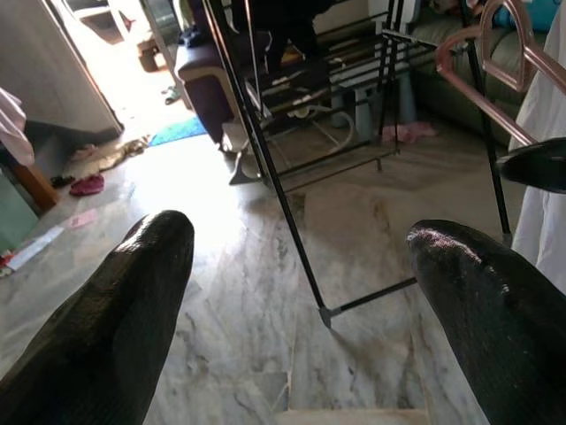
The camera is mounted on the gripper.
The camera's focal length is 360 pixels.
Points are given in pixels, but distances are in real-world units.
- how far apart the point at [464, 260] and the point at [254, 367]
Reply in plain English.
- Best guess: 93.8 centimetres.
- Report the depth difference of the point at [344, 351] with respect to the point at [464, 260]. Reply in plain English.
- The point at [344, 351] is 81.9 centimetres farther back.
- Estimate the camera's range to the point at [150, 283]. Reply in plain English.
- It's 7.2 centimetres away.
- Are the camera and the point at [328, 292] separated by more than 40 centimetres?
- Yes.
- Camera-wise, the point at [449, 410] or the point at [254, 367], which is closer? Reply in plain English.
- It looks like the point at [449, 410] is nearer.
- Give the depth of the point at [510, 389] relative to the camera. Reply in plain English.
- Close to 6.4 centimetres.
